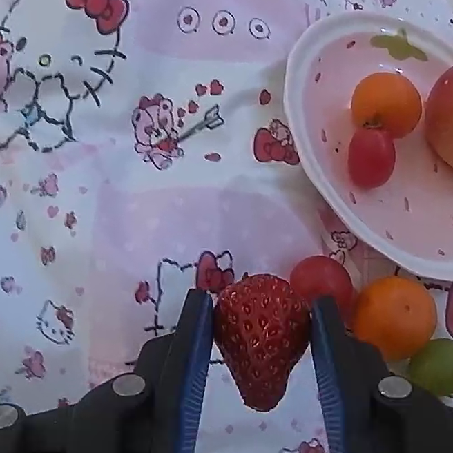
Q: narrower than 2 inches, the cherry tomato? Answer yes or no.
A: Yes
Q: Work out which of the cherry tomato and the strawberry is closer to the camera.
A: The strawberry
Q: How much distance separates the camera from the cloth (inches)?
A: 7.0 inches
